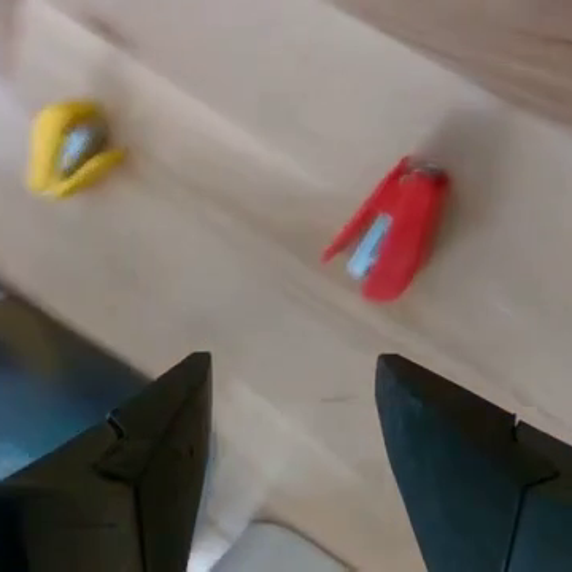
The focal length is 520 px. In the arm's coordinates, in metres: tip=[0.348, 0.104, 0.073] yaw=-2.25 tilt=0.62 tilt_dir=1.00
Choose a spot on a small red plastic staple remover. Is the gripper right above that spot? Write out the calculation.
Small red plastic staple remover: at (396, 215)
Where the gripper would land: (397, 300)
Offset right in the image ≈ -0.003 m
Offset up in the image ≈ 0.025 m
Image right, in the arm's axes = (cos(yaw), sin(yaw)) = (cos(-2.25), sin(-2.25)) = (-0.628, -0.778)
Image up, in the arm's axes = (-sin(yaw), cos(yaw)) = (0.778, -0.628)
Move = offset right × image right + offset up × image up = -0.003 × (-0.628, -0.778) + 0.025 × (0.778, -0.628) = (0.021, -0.013) m
Target = tip + move = (0.348, 0.104) + (0.021, -0.013) = (0.369, 0.091) m
Length of the move = √(0.021² + (-0.013)²) = 0.025 m
Lined up (within 0.02 m)? 0.025 ≥ 0.02, so no
